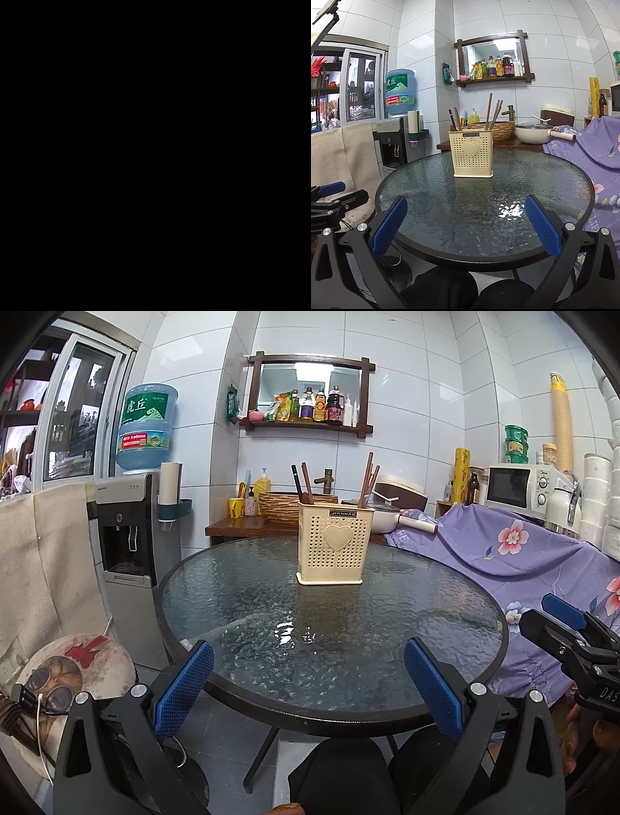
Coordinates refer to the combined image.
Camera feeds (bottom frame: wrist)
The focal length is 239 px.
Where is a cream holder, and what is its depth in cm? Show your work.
Location: (332, 543)
Opposite edges: (333, 584), (337, 504)
Size in pixels = sqrt((337 - 333)**2 + (584 - 504)**2) = 80 px
True size ~ 15.9 cm
Depth = focal length * true size / size in pixels = 239 * 15.9 / 80 = 47.5 cm
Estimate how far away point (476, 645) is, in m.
0.290
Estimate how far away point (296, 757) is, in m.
0.707
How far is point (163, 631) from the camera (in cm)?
28.2
